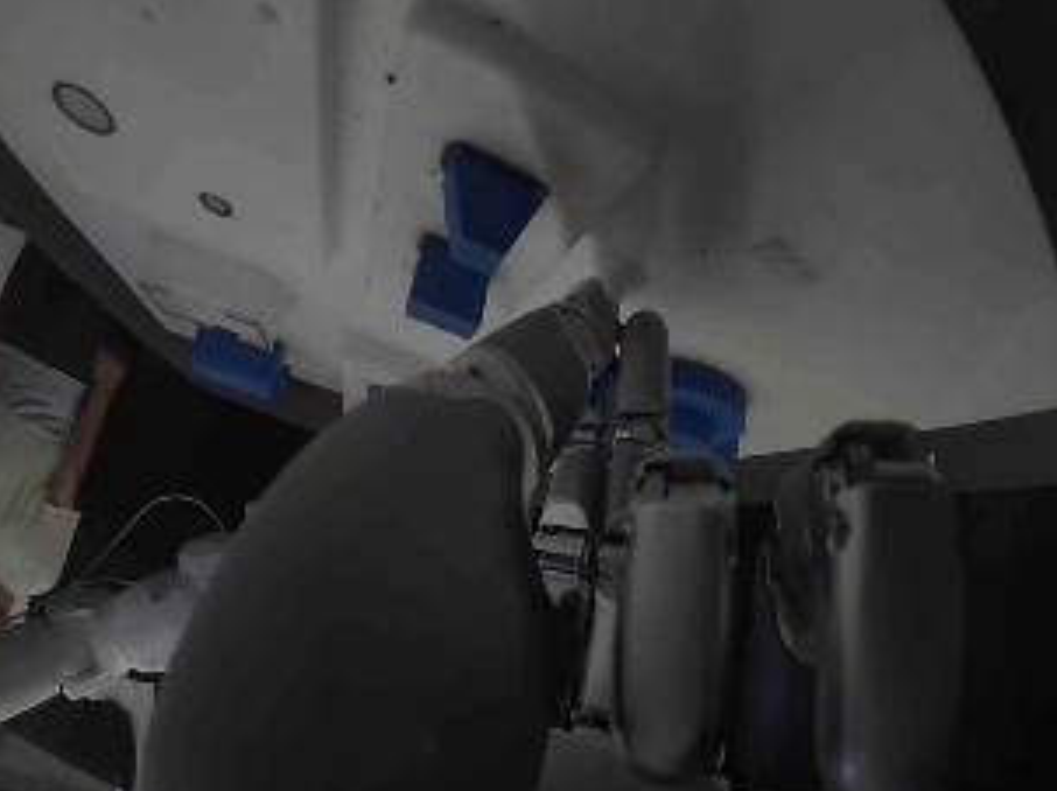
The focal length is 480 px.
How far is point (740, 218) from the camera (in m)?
0.098
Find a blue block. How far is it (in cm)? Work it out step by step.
Location: (488, 201)
Edge pixels: (445, 191), (520, 236)
Size in the image = √((520 − 445)² + (236 − 191)²) = 87 px
Real size ≈ 1.7 cm
Distance = focal length × real size ÷ size in the image = 480 × 1.7 ÷ 87 = 9.4 cm
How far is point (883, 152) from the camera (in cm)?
6.5
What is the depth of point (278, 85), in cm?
8.9
